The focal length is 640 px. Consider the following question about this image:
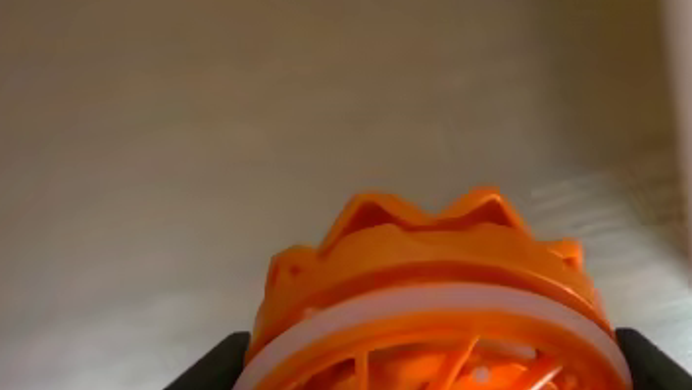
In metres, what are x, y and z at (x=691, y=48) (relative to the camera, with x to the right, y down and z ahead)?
(0.140, -0.059, 0.237)

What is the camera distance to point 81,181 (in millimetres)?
270

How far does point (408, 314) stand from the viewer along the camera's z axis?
70 mm

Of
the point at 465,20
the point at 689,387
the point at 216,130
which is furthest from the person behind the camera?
the point at 216,130

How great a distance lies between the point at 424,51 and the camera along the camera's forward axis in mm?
244

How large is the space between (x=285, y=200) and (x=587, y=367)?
0.202 metres

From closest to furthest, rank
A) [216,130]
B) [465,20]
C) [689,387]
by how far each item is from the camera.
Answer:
[689,387] < [465,20] < [216,130]

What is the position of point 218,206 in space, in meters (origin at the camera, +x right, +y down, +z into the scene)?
(-0.050, 0.004, 0.271)

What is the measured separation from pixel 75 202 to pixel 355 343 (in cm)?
22.9

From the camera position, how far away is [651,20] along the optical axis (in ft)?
0.768

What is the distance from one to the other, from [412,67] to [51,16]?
13.4 cm

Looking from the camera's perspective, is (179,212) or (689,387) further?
(179,212)

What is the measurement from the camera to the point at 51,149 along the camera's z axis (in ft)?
0.871

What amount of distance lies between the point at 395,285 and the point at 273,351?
0.015 m

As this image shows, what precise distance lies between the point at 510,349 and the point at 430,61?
0.609 ft

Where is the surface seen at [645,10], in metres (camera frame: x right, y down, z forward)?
(0.119, -0.073, 0.233)

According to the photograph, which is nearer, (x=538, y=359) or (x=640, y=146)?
(x=538, y=359)

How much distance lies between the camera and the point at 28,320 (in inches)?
11.51

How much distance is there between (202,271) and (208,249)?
1.0cm

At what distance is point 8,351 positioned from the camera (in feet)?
0.978

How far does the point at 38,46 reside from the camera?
251 mm

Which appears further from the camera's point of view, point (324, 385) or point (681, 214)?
point (681, 214)

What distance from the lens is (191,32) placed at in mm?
246
